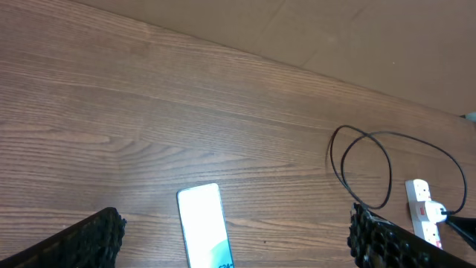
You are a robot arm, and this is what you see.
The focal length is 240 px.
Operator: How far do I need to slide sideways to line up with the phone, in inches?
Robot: Left by 2.6 inches
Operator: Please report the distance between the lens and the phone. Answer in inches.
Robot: About 16.9 inches
